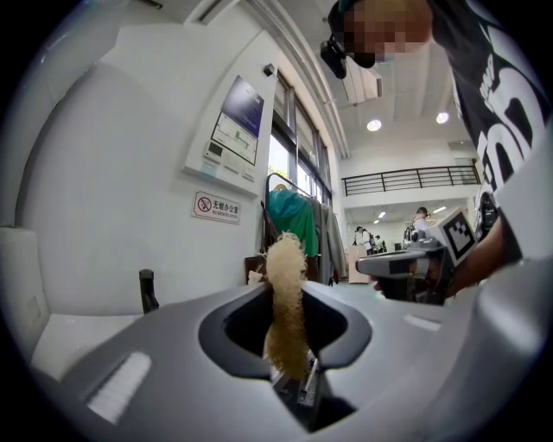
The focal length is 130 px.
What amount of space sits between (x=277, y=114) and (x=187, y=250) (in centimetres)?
198.1

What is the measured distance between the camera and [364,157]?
15.282ft

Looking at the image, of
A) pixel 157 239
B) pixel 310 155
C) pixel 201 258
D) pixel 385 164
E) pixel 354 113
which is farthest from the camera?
pixel 385 164

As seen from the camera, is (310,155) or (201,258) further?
(310,155)

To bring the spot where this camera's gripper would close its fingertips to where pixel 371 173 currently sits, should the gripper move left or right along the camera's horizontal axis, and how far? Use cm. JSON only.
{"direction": "right", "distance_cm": 384.0}

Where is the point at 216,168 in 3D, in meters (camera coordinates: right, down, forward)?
(-0.277, -0.234, 0.535)

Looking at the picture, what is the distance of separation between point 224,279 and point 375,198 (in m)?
5.727

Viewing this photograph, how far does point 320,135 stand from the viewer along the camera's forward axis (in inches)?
157.67

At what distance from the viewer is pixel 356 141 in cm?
484.1

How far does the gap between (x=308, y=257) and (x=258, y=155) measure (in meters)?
0.680

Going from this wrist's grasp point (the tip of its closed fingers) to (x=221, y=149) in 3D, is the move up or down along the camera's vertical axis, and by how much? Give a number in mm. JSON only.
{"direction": "up", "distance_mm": 395}

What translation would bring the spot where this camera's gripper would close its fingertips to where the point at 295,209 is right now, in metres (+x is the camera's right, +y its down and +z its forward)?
(0.112, -0.126, 0.744)

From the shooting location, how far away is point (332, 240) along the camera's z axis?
104.5cm

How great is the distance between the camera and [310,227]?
2.716 feet

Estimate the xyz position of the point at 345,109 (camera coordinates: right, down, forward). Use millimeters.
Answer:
(2406, -3982, 3502)

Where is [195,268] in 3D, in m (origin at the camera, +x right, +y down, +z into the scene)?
(-0.339, 0.202, 0.468)

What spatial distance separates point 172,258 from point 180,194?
250 millimetres

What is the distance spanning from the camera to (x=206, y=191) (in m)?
0.541

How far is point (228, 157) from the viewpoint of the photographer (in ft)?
1.937

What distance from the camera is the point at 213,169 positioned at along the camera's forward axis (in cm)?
52.4

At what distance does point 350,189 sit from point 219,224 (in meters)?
5.668

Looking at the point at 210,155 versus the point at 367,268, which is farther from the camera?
the point at 210,155

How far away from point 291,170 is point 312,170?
0.971 m

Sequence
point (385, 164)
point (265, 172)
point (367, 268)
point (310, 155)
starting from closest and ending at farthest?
1. point (367, 268)
2. point (265, 172)
3. point (310, 155)
4. point (385, 164)

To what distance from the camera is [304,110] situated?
305.9cm

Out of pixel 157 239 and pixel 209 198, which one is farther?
pixel 209 198

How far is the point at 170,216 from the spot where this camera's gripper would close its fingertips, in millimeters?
512
